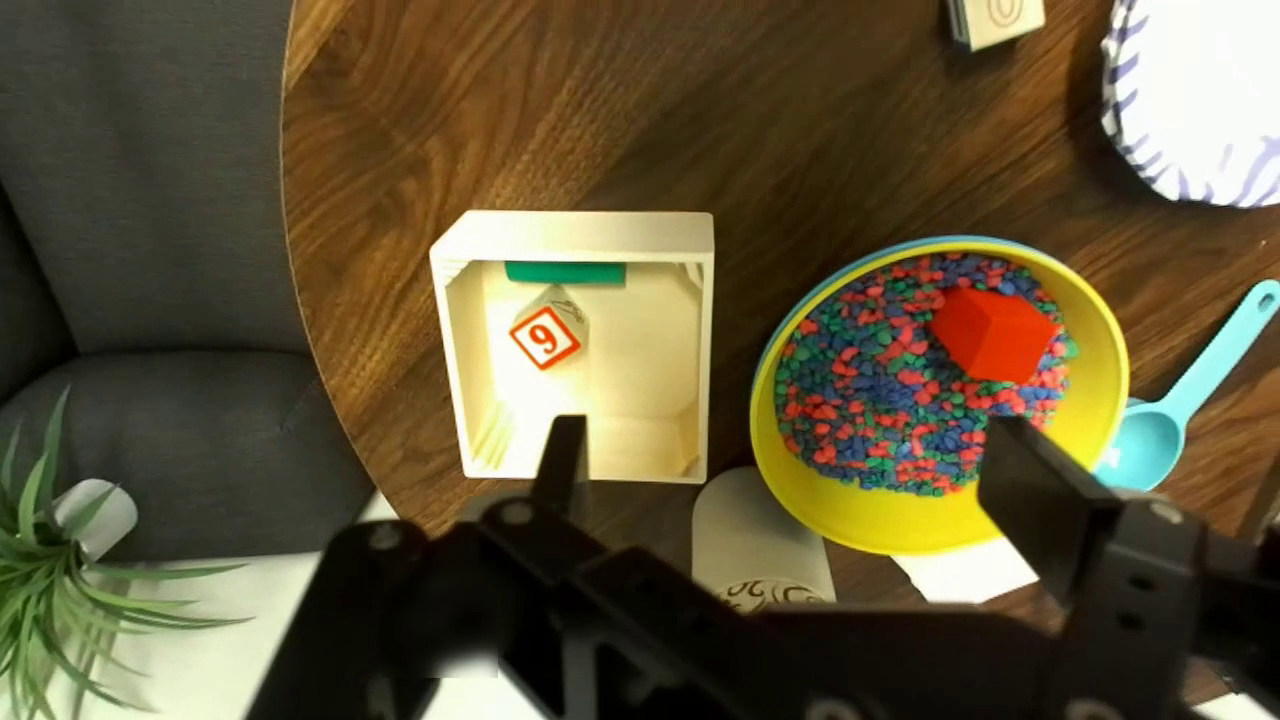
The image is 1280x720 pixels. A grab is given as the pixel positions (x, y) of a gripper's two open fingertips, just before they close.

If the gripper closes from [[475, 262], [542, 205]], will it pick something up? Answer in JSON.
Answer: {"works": false, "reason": "finger_hits_object"}

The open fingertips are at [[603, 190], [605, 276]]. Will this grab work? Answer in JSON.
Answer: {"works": true}

